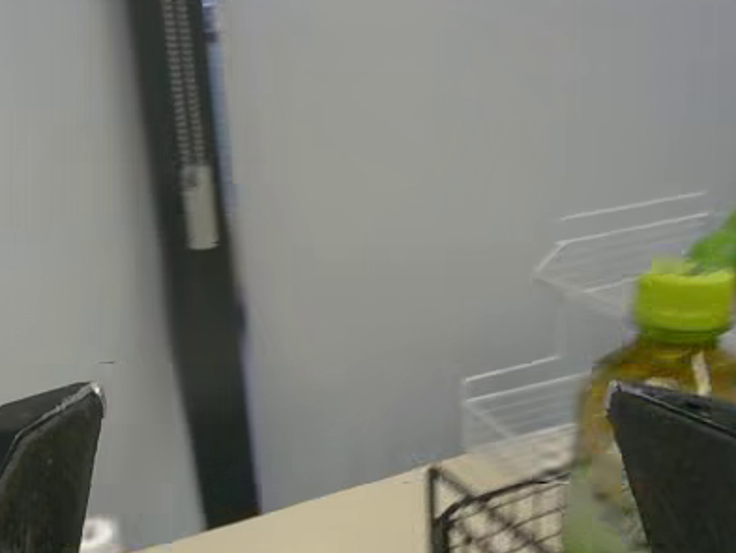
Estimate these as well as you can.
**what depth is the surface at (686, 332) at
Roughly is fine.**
Roughly 0.25 metres from the viewpoint.

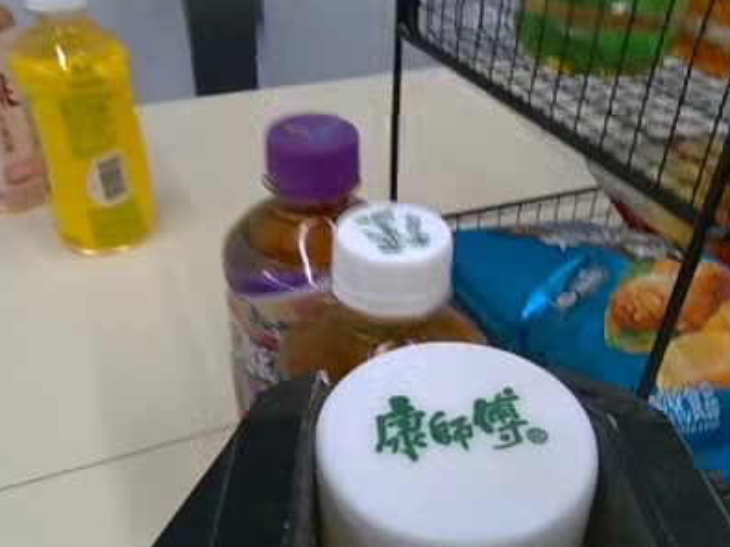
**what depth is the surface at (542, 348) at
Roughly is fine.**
Roughly 0.29 metres from the viewpoint.

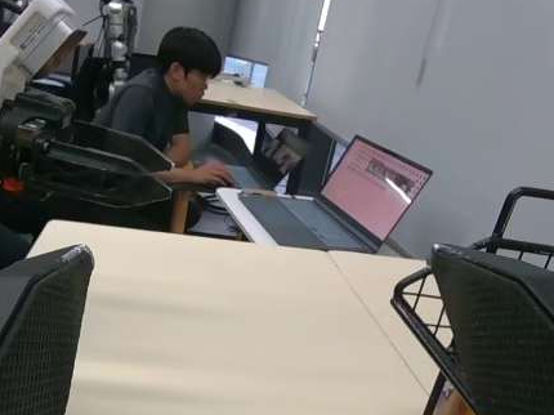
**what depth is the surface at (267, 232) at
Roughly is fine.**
Roughly 1.09 metres from the viewpoint.

